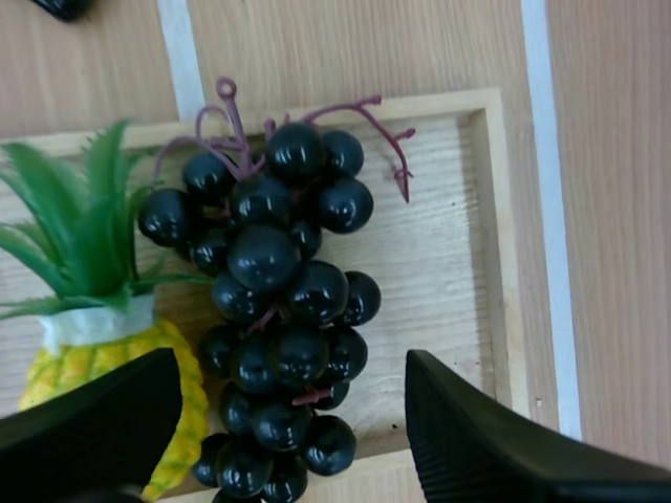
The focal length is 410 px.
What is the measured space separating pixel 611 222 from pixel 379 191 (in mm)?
127

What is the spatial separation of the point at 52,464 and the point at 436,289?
15.8cm

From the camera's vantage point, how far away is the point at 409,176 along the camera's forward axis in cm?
18.5

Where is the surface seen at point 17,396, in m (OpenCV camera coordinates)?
(-0.139, 0.061, 0.175)

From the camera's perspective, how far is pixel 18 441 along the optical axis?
0.061 meters

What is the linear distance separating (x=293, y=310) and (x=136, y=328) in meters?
0.054

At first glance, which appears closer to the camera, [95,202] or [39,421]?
[39,421]

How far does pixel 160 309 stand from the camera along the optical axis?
0.586ft

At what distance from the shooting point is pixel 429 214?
0.618 ft

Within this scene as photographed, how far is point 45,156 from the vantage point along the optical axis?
0.113 meters

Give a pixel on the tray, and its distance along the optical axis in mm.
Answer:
(440, 261), 192 mm

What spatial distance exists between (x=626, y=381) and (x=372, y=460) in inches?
5.89

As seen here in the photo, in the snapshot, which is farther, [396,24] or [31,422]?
[396,24]

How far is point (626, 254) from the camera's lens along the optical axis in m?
0.212

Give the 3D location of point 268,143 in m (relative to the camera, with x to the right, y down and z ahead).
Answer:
(-0.023, -0.038, 0.138)

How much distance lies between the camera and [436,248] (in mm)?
191

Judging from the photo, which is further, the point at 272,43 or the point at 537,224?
the point at 537,224

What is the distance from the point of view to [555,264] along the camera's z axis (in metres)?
0.208

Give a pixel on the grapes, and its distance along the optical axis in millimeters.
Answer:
(267, 257), 118 millimeters
